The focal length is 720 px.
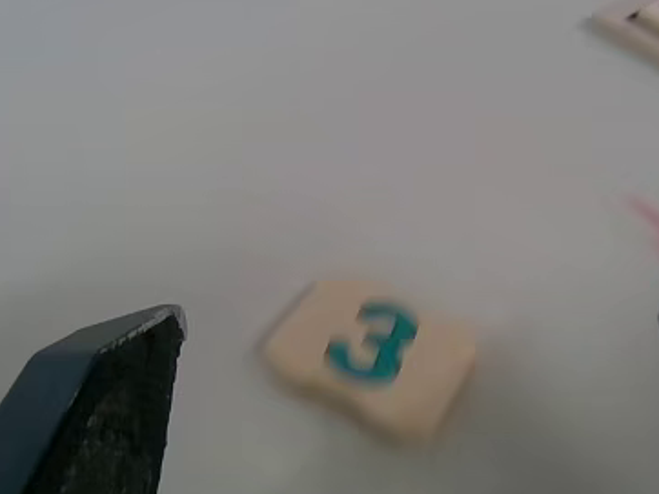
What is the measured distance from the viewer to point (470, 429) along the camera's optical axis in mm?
125

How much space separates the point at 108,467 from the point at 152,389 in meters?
0.017

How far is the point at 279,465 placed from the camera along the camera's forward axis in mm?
119

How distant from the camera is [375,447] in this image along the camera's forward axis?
12.3 centimetres

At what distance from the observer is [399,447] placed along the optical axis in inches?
4.83

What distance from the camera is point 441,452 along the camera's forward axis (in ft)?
0.400

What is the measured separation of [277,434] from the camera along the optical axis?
0.403ft

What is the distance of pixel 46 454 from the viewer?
6.2 cm

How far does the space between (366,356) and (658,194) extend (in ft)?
0.298

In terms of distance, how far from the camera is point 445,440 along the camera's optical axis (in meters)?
0.124

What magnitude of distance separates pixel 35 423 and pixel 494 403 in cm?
8.6

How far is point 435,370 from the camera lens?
0.436 feet

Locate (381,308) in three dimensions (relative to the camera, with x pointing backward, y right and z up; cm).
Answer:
(-14.3, 1.0, -1.2)

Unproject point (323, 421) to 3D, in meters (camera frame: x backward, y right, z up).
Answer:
(-0.125, -0.001, -0.030)

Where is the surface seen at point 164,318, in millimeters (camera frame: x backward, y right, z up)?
(-98, -22, -10)
